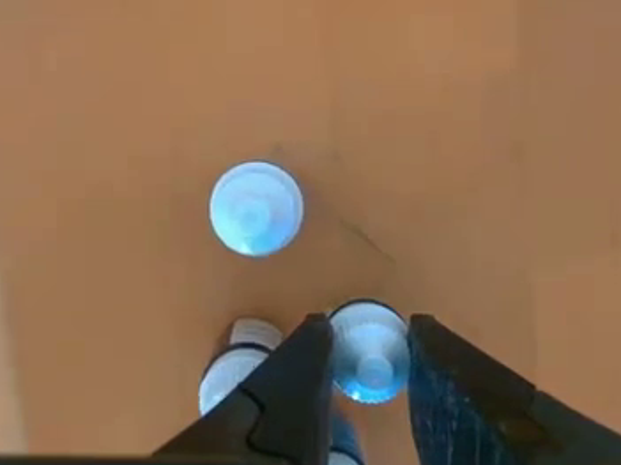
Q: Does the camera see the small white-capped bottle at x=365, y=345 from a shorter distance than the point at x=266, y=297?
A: Yes
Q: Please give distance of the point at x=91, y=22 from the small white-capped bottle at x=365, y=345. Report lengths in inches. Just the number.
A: 3.9
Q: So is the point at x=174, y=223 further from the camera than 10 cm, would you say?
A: Yes
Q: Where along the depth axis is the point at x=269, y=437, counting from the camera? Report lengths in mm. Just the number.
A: 64
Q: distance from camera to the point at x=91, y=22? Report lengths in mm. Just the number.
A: 138
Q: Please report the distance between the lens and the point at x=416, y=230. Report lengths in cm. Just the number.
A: 14.5
